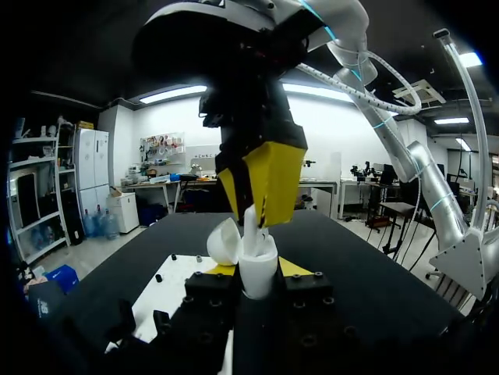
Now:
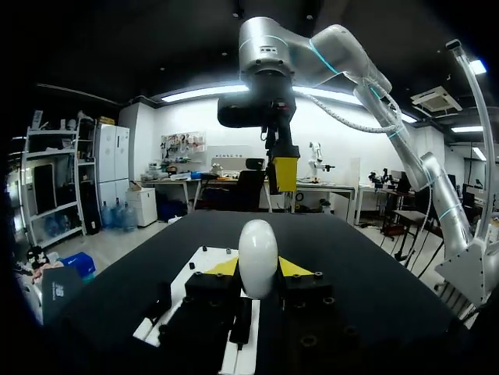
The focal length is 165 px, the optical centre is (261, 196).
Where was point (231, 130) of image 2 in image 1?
[209, 130]
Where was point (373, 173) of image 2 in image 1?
[354, 167]
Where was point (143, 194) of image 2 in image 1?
[123, 199]
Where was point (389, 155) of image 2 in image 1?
[370, 148]
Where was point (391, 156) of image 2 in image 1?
[372, 150]
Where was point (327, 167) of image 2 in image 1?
[308, 162]
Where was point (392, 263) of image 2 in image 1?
[384, 258]
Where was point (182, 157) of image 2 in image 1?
[161, 159]
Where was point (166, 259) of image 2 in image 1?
[134, 270]
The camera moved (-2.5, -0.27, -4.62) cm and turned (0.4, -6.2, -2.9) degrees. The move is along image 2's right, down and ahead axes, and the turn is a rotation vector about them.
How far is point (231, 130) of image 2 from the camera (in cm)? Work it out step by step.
Same point in image 1: (209, 130)
Lens distortion: too large to triangulate
Depth by eye ≈ 308.4 cm
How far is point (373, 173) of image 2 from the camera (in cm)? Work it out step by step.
Same point in image 1: (354, 167)
Lens distortion: too large to triangulate
Depth by eye ≈ 257.6 cm
